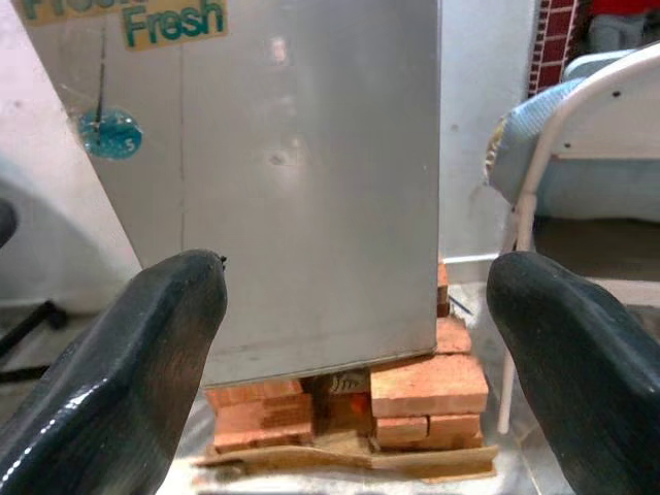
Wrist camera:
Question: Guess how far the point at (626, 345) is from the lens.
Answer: 6.1 cm

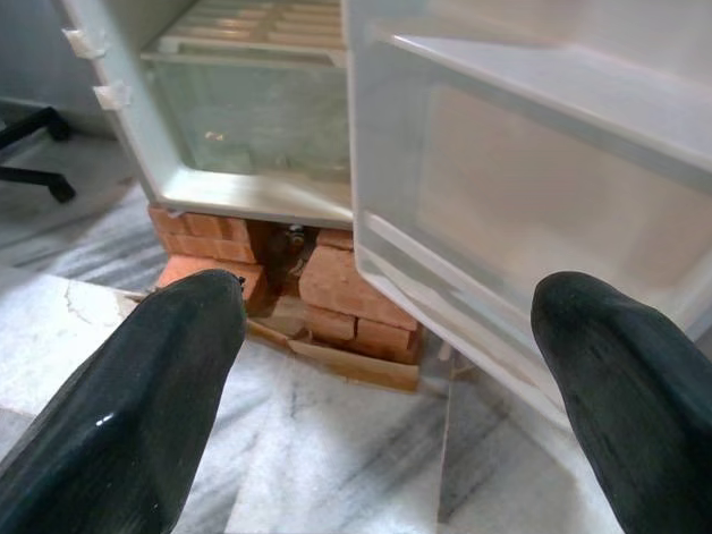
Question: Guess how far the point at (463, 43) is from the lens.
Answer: 36.2 cm

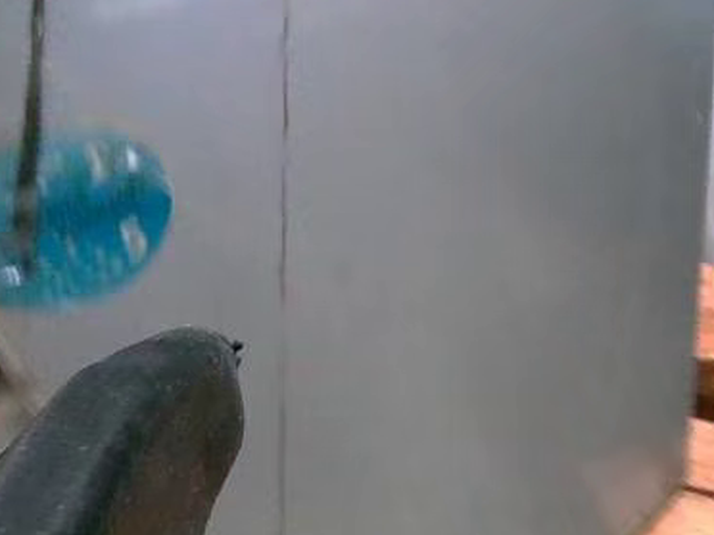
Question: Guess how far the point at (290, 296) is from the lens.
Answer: 35.6 cm

